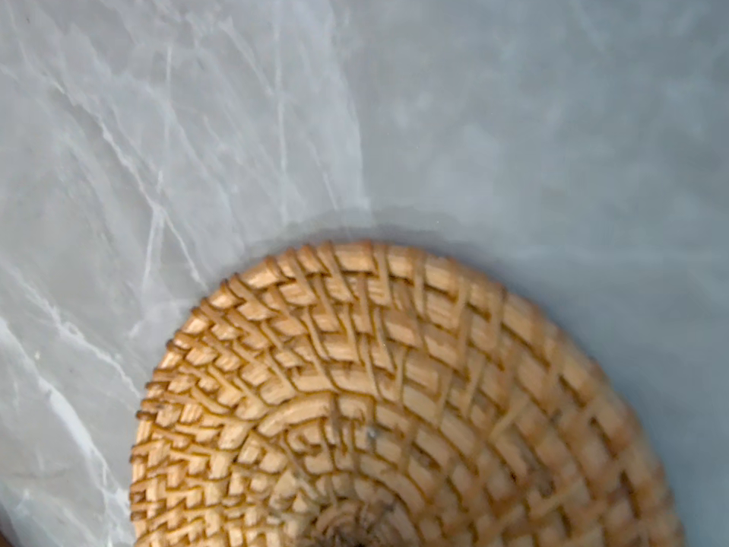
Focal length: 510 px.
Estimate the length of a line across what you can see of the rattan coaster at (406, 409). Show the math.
True size ≈ 10.7 cm
Edges: (130, 504), (674, 504)
Apparent size = 674 - 130 = 544 px
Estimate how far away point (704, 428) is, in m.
0.08
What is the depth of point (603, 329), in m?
0.08
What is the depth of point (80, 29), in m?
0.12
